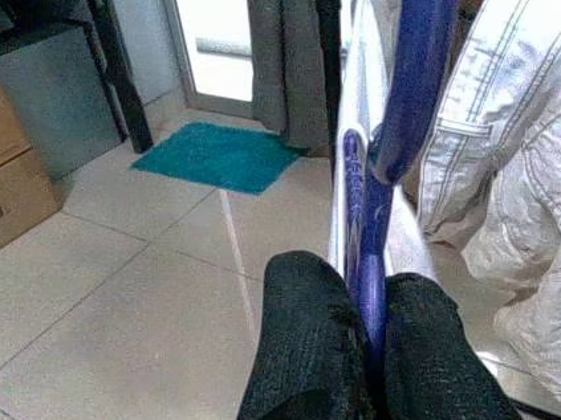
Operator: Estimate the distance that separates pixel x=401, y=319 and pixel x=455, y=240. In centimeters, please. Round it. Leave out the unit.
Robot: 60
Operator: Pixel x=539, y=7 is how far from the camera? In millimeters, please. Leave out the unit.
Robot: 412
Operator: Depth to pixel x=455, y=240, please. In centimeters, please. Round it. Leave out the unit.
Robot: 64
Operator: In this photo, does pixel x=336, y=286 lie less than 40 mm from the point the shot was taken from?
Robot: nope
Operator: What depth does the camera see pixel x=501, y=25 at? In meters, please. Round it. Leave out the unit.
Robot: 0.43
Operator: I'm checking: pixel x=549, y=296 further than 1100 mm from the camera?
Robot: nope
